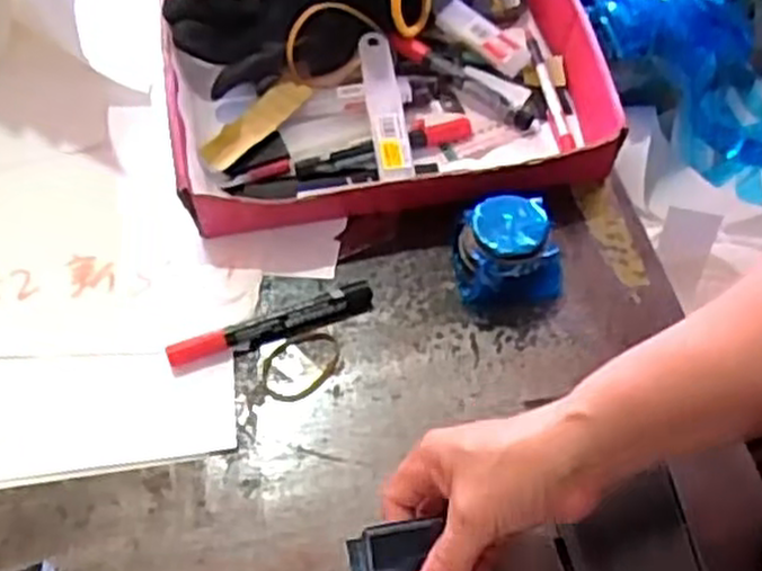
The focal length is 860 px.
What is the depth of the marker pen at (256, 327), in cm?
56.3
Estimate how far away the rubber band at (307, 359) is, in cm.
55.0
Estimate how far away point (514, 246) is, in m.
0.543
